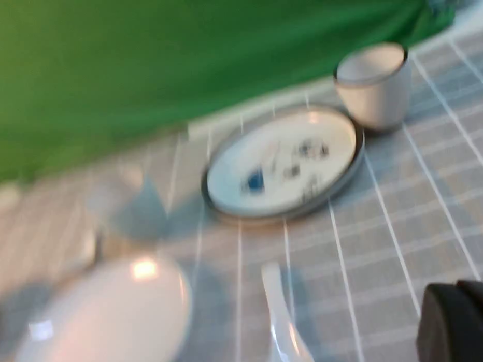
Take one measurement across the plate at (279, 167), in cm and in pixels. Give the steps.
Real span ~ 18.4 cm
Opposite edges: (204, 197), (363, 135)
Apparent span = sqrt((363 - 204)**2 + (197 - 135)**2) = 171 px
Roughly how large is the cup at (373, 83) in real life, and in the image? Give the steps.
Real span ~ 9.3 cm
Opposite edges: (367, 47), (381, 130)
Apparent span = sqrt((381 - 367)**2 + (130 - 47)**2) = 84 px
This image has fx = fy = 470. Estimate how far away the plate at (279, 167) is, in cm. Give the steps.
Distance from the camera = focal length * real span / apparent span = 470 * 18.4 / 171 = 50.6 cm
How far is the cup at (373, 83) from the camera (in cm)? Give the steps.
Distance from the camera = focal length * real span / apparent span = 470 * 9.3 / 84 = 52.0 cm
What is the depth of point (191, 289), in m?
0.439
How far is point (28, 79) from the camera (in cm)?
66.3
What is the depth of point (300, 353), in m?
0.356
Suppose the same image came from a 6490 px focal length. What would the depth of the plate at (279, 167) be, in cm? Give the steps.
Distance from the camera = focal length * real span / apparent span = 6490 * 18.4 / 171 = 698.3 cm
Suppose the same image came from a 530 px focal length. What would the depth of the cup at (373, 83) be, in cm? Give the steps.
Distance from the camera = focal length * real span / apparent span = 530 * 9.3 / 84 = 58.7 cm
